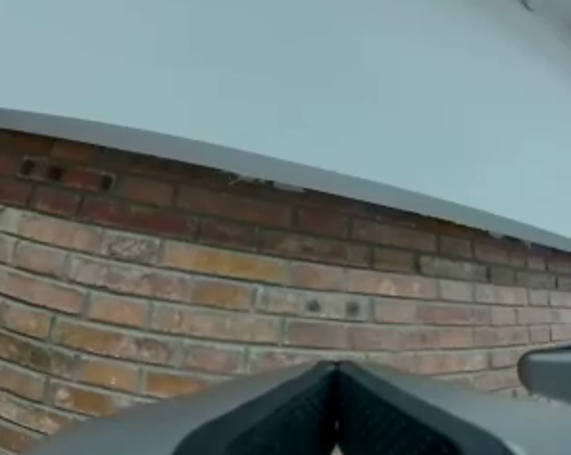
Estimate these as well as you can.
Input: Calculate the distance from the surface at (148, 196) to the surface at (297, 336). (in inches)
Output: 15in
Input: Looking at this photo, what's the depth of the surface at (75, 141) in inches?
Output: 21in
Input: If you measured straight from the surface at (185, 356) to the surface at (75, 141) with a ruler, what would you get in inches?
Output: 19in
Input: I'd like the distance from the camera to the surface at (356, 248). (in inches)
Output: 23in
